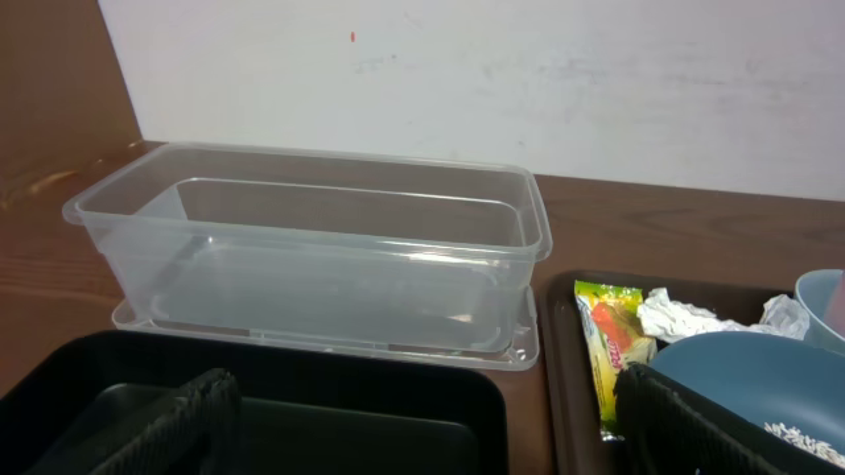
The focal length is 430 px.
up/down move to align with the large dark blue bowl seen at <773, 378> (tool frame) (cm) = 12.9 down
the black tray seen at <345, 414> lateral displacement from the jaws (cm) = 5.0 to the left
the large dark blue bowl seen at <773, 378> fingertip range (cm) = 29.1
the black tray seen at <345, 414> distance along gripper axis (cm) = 12.1
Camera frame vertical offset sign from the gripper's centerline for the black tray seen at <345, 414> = down
